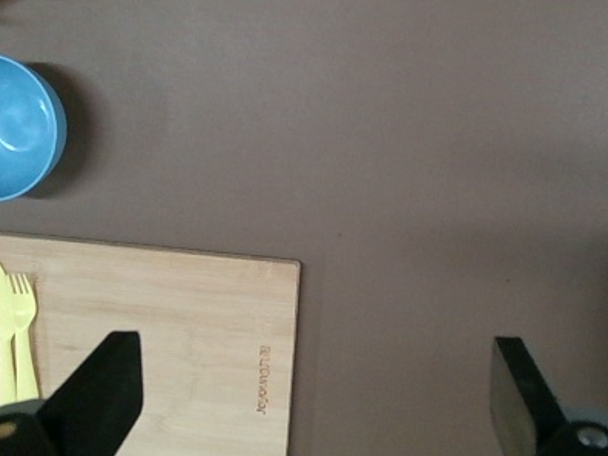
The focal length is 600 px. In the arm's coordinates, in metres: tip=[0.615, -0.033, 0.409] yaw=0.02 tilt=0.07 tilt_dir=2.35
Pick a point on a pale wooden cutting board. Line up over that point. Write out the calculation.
Pale wooden cutting board: at (212, 315)
Going straight down, the gripper lands at: (367, 194)
Error right in the picture ≈ -0.153 m
Error up in the picture ≈ -0.115 m
Picture right, in the arm's axes = (cos(yaw), sin(yaw)) = (cos(0.02), sin(0.02)) = (1.000, 0.020)
Picture up, in the arm's axes = (-sin(yaw), cos(yaw)) = (-0.020, 1.000)
Move = error right · picture right + error up · picture up = -0.153 · (1.000, 0.020) + (-0.115) · (-0.020, 1.000) = (-0.151, -0.118) m
Goal = tip + move = (0.615, -0.033) + (-0.151, -0.118) = (0.464, -0.151) m
Distance to move = √((-0.151)² + (-0.118)²) = 0.192 m
Lined up already (within 0.02 m)? 0.192 ≥ 0.02, so no
